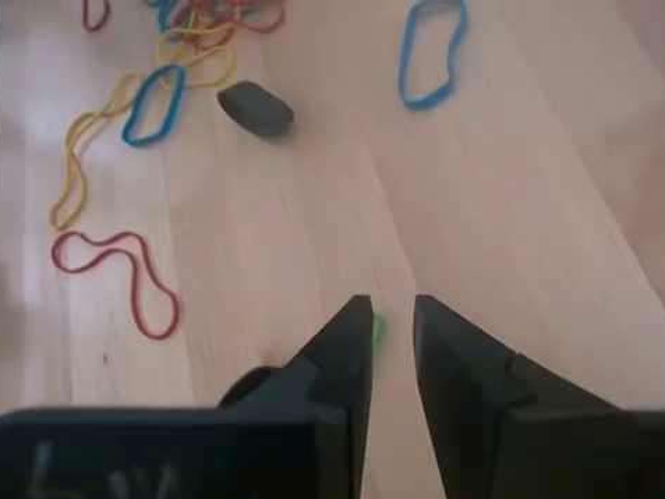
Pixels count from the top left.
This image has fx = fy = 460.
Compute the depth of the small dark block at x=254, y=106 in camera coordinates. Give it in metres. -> 0.274
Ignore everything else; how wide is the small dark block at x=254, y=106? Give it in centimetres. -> 2.7
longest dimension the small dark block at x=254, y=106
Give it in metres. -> 0.048
